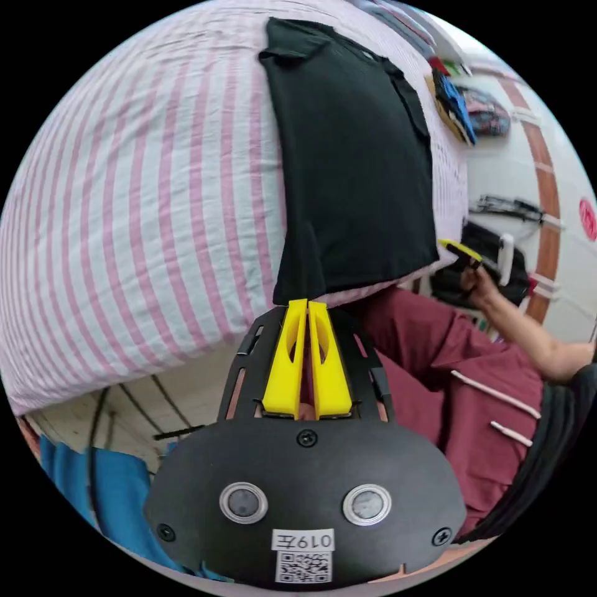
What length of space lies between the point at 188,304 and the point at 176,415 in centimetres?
112.2

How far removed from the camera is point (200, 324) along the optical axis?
7.56 inches

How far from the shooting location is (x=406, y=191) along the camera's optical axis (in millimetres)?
308

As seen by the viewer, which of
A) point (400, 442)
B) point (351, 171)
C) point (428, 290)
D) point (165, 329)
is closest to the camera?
point (400, 442)

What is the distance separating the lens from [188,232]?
0.158m

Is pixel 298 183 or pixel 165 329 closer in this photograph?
pixel 165 329

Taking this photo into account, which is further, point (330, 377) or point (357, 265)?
point (357, 265)

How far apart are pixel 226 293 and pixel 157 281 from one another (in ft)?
0.271

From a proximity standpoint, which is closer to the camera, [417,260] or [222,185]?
[222,185]

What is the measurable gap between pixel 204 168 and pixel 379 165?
297 mm

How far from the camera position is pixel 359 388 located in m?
0.067

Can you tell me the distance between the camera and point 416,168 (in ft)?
1.017

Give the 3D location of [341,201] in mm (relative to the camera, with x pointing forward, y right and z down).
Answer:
(235, 61, -152)

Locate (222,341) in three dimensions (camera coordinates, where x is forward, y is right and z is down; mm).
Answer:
(221, -106, 53)

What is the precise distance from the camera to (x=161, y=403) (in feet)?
2.303

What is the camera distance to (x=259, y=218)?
0.194 m

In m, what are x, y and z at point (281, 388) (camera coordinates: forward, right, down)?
(0.068, -0.008, 0.036)

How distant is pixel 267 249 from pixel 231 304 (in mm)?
82

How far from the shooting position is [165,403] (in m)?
0.718

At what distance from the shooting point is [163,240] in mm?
145

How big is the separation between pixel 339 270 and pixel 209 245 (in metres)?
0.190

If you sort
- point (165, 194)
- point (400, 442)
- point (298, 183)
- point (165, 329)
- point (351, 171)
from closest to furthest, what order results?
point (400, 442), point (165, 194), point (165, 329), point (298, 183), point (351, 171)

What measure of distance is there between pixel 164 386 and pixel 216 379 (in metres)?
0.311
